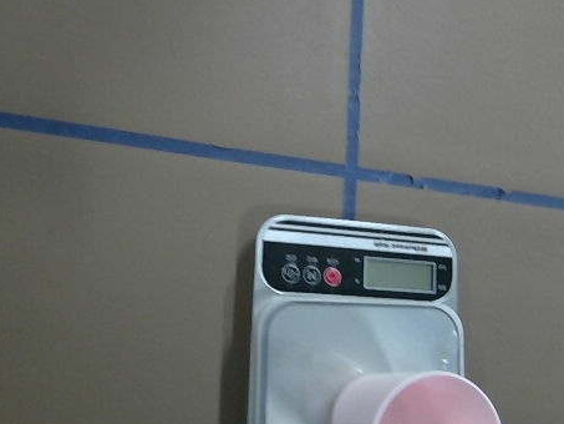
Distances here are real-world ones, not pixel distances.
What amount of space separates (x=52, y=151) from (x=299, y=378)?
0.699 ft

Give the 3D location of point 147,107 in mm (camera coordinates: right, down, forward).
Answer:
(-90, -70, 395)

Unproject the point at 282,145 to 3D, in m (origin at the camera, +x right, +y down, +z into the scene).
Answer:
(0.000, -0.048, 0.416)

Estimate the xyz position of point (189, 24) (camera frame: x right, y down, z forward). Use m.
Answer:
(-0.064, -0.131, 0.411)

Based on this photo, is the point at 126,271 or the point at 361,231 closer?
the point at 126,271

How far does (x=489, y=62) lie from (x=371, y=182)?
0.490 feet

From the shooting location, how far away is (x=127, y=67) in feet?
1.30

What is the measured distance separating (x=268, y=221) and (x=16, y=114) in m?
0.17

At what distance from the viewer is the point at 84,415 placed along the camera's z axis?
1.166 ft

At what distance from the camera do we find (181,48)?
40.7cm

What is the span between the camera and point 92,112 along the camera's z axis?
38.5cm

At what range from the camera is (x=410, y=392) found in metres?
0.33

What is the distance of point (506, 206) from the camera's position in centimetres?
45.9

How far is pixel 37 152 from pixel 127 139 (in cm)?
5.6

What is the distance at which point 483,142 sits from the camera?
0.46m

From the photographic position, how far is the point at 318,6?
44.0 centimetres

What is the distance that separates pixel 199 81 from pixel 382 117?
0.14 metres

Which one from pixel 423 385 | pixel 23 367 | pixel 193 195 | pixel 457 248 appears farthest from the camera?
pixel 457 248

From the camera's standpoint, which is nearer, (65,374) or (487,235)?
(65,374)

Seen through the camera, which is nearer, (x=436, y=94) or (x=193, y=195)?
(x=193, y=195)

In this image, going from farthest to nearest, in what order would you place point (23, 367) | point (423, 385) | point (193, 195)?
point (193, 195) → point (23, 367) → point (423, 385)

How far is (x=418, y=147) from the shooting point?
44.6 centimetres

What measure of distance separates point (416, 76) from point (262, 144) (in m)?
0.14
